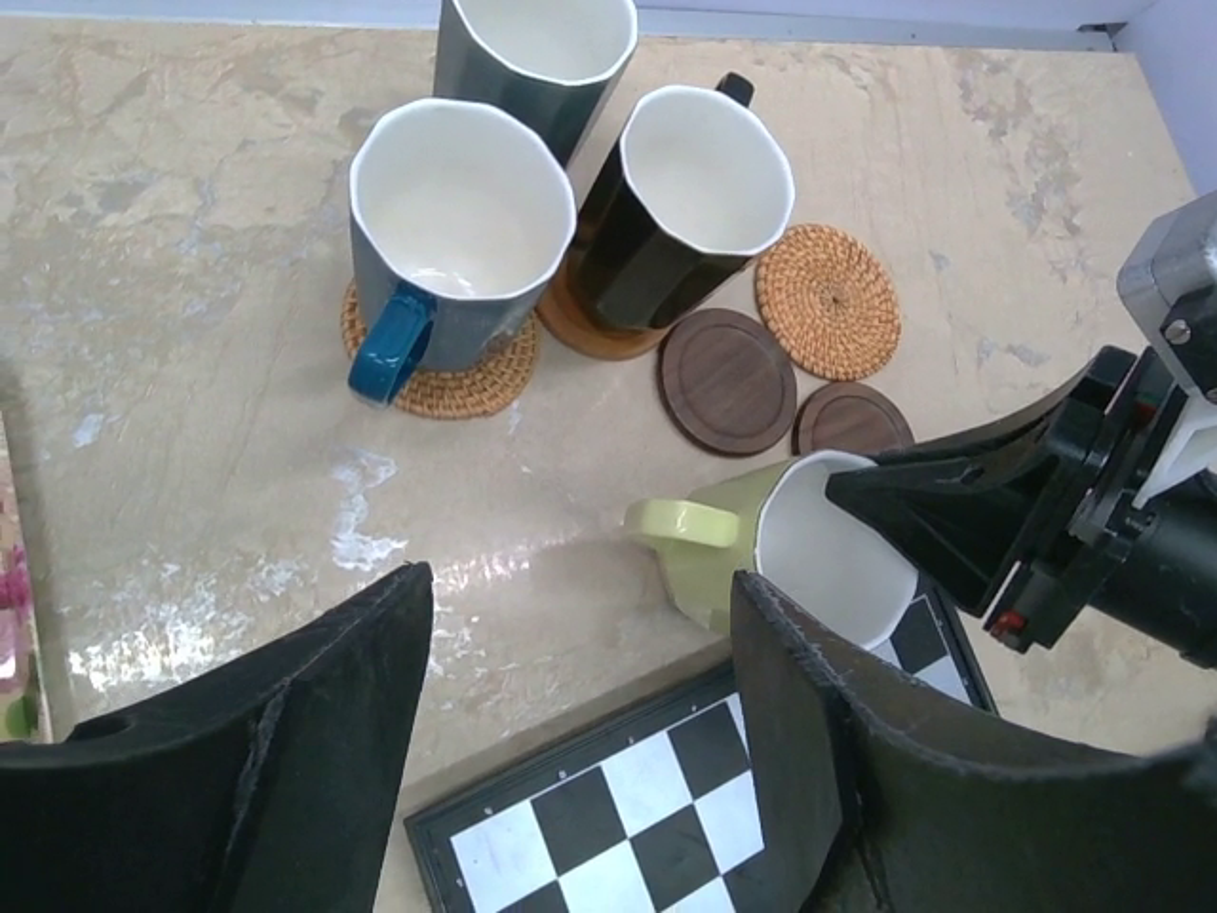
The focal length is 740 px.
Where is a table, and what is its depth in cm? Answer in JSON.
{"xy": [191, 286], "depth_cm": 34.4}
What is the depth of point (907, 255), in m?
0.514
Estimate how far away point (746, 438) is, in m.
0.424
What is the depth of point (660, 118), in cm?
32.1
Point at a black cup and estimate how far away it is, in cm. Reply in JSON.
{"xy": [683, 189], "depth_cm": 33.7}
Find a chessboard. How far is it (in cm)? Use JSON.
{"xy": [609, 837], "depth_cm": 33.2}
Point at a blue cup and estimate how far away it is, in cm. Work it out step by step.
Pixel: (455, 200)
Edge pixels: (461, 370), (463, 102)
Size in the image = sqrt((463 - 461)**2 + (370 - 102)**2) = 268 px
Actual size ~ 11.0 cm
Depth = focal length * actual size / size in the image = 740 * 11.0 / 268 = 30.4 cm
